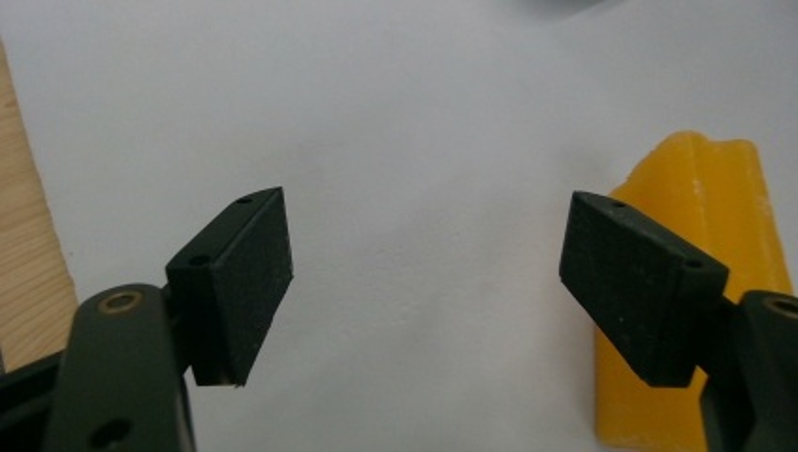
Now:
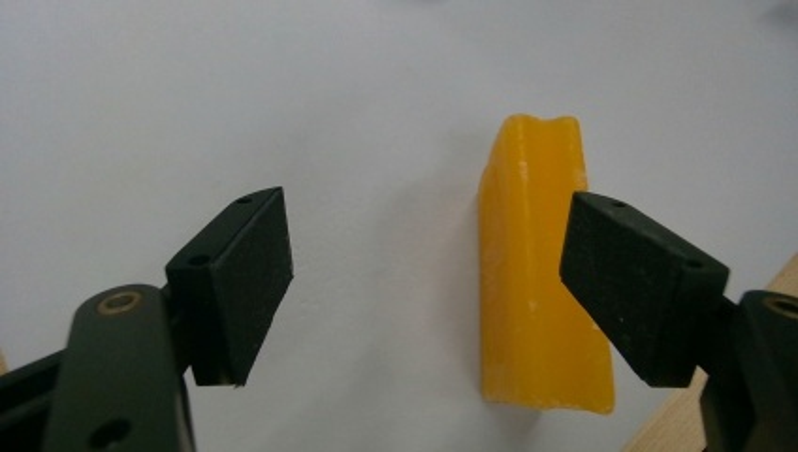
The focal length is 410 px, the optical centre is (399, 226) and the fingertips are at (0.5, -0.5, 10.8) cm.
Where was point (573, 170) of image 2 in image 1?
[753, 196]
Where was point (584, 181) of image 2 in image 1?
[768, 210]
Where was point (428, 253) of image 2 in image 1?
[539, 271]
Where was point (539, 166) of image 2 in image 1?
[712, 187]
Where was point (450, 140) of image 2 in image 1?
[566, 159]
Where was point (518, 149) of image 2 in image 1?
[689, 167]
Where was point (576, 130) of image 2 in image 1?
[755, 156]
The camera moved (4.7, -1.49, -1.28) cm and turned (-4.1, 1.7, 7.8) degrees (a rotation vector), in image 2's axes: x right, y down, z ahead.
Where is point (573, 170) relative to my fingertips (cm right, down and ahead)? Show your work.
In image 1: (753, 196)
Lens distortion: small
Without the rotation = (753, 196) rotated by (4.1, -1.7, -7.8) degrees = (727, 121)
Disparity in x = 727 - 573 = 154 px
Pixels from centre = 727 - 399 = 328 px
Depth = (focal length × move right - pixels from centre × move ahead) / disparity = (410 × 4.7 - 328 × (-1.28)) / 154 = (1927 - (-419.84)) / 154 = 2346.84 / 154 = 15.2 cm
Right of the camera = (x - centre x) × depth / focal length = (573 - 399) × 15.2 / 410 = 6.5 cm
Down from the camera = (y - centre y) × depth / focal length = (170 - 226) × 15.2 / 410 = -2.1 cm
From the fingertips = (right, down, depth) - fingertips = (6.5, -2.1, 15.2) - (0.5, -0.5, 10.8) = (6.0, -1.6, 4.4) cm
Between the fingers? no
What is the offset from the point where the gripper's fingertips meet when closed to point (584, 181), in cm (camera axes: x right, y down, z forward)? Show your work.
In image 1: (768, 210)
Lens distortion: small
Without the rotation = (768, 210) rotated by (4.1, -1.7, -7.8) degrees = (743, 133)
Disparity in x = 743 - 584 = 159 px
Pixels from centre = 743 - 399 = 344 px
Depth = (focal length × move right - pixels from centre × move ahead) / disparity = (410 × 4.7 - 344 × (-1.28)) / 159 = (1927 - (-440.32)) / 159 = 2367.32 / 159 = 14.9 cm
Right of the camera = (x - centre x) × depth / focal length = (584 - 399) × 14.9 / 410 = 6.7 cm
Down from the camera = (y - centre y) × depth / focal length = (181 - 226) × 14.9 / 410 = -1.6 cm
From the fingertips = (right, down, depth) - fingertips = (6.7, -1.6, 14.9) - (0.5, -0.5, 10.8) = (6.2, -1.1, 4.1) cm
Between the fingers? no
